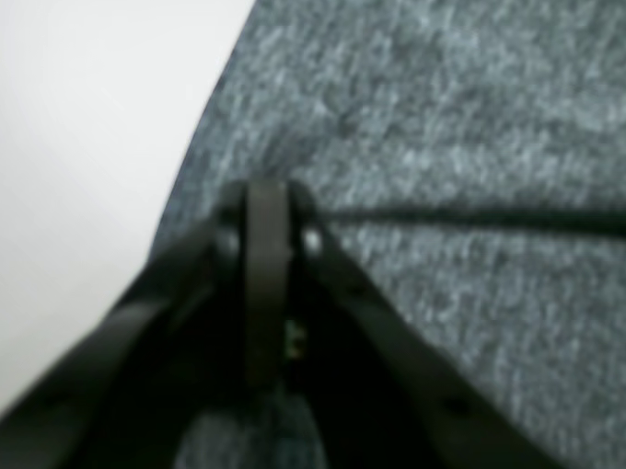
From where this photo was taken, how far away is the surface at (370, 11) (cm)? Seen from the camera, the surface at (370, 11) lies at a depth of 14.0 cm.
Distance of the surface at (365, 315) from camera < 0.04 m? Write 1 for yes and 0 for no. 0
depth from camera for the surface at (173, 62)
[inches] The surface at (173, 62) sits 5.0 in from the camera.
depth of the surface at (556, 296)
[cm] The surface at (556, 296) lies at roughly 12.8 cm from the camera.
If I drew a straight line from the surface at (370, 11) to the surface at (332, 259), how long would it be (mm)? Between the surface at (370, 11) and the surface at (332, 259), the distance is 80 mm.
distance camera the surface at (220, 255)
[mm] Seen from the camera, the surface at (220, 255) lies at a depth of 96 mm.
